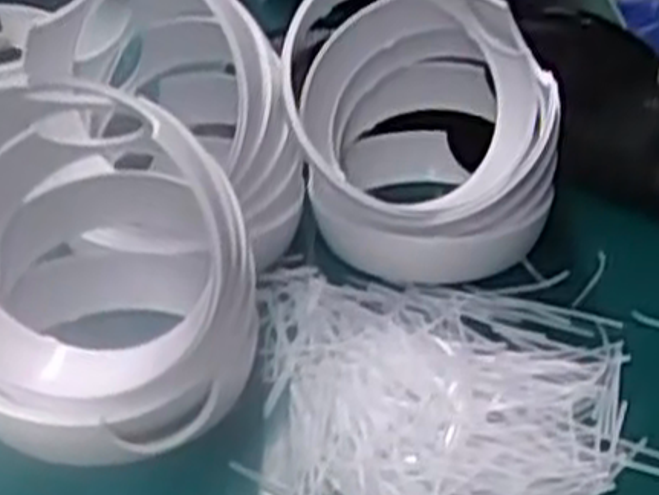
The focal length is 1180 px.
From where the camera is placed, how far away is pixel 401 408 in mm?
453

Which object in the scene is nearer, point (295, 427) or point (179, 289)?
point (295, 427)

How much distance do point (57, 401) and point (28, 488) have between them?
0.033 m

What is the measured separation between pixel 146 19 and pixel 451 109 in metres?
0.163

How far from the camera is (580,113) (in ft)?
2.001

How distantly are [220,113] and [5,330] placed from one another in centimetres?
20.6

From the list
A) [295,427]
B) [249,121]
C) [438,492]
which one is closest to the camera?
[438,492]

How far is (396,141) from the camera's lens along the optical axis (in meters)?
0.622

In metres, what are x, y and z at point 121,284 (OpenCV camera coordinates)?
(-0.092, 0.017, 0.526)

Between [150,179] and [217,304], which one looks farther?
[150,179]

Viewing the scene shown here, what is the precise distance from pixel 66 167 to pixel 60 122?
0.074 ft

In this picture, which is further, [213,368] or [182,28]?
[182,28]

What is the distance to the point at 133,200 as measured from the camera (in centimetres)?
50.5

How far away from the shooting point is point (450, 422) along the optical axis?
448 millimetres

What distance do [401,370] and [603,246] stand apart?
5.58 inches

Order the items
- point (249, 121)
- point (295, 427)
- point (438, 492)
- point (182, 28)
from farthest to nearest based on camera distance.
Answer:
point (182, 28) > point (249, 121) > point (295, 427) > point (438, 492)

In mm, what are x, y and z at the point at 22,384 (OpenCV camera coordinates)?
(-114, 51, 438)

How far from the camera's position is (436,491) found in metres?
0.419

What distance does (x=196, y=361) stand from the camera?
0.432m

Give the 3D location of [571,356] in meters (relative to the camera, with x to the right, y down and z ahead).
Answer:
(0.102, 0.046, 0.493)

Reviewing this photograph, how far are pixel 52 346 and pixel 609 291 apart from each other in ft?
0.804

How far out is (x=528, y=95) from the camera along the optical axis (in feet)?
1.802

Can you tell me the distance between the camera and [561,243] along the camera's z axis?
1.834 ft
